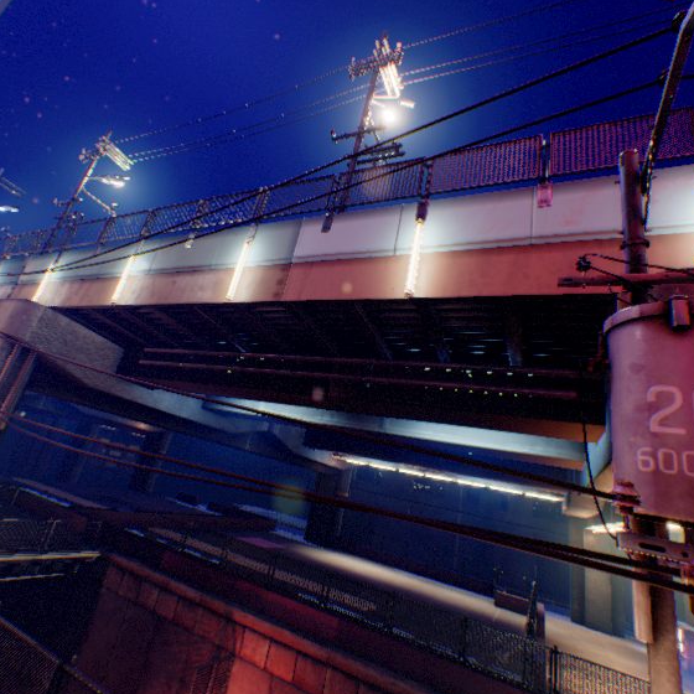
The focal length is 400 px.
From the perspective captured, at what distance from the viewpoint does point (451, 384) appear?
10563 mm

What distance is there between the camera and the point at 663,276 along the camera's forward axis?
428cm

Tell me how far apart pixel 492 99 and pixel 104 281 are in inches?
545

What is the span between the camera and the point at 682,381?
2.98 meters

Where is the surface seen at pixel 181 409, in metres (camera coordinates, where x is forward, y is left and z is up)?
(20.20, 8.54, -3.16)

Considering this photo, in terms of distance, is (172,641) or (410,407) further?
(172,641)

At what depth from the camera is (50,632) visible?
19.2 metres

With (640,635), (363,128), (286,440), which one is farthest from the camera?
(286,440)

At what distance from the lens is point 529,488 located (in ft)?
93.8

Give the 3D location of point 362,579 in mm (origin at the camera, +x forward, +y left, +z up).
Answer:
(26577, -938, -15127)

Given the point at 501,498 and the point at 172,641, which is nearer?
the point at 172,641

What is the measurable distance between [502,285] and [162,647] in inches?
765

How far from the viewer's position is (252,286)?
34.6 feet

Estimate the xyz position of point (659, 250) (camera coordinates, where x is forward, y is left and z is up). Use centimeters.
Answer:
(686, -530, 165)

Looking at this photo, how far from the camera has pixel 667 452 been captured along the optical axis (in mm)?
2877

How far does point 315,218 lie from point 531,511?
41.7 meters

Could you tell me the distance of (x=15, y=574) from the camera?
56.9ft

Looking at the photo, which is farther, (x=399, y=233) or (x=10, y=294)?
(x=10, y=294)

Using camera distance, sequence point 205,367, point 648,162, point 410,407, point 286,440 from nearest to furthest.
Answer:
1. point 648,162
2. point 410,407
3. point 205,367
4. point 286,440

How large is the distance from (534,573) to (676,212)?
1756 inches

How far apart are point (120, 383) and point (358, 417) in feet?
34.6

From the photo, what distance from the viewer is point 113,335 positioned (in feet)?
54.6

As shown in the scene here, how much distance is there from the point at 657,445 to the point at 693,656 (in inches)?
1185
